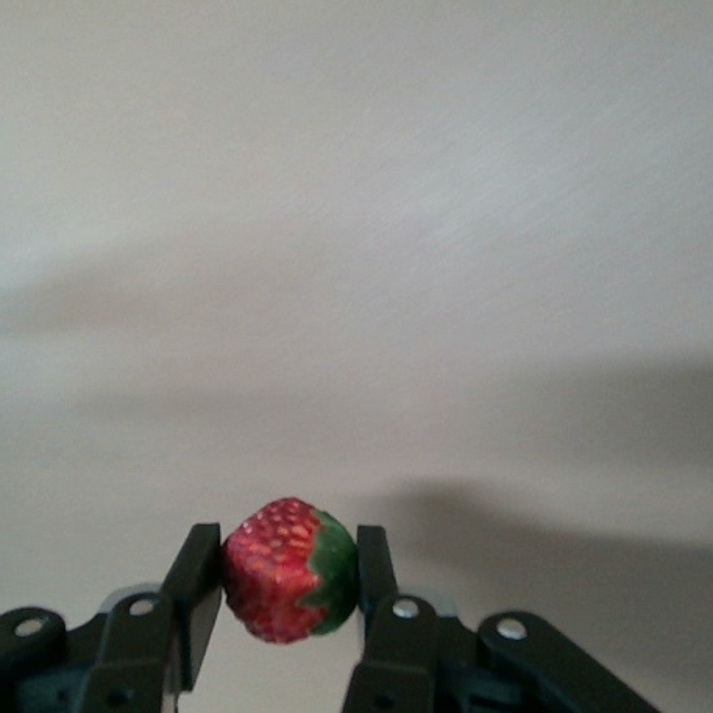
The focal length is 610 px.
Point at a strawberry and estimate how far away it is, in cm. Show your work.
Pixel: (290, 565)
Opposite edges: (290, 498), (290, 642)
Size in pixels = 642 - 498 = 144 px
Physical size ≈ 3.2 cm
Distance from the camera = focal length * physical size / size in pixels = 610 * 3.2 / 144 = 13.6 cm
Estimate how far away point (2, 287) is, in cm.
30.4
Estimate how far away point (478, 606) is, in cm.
20.6
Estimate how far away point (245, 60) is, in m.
0.228
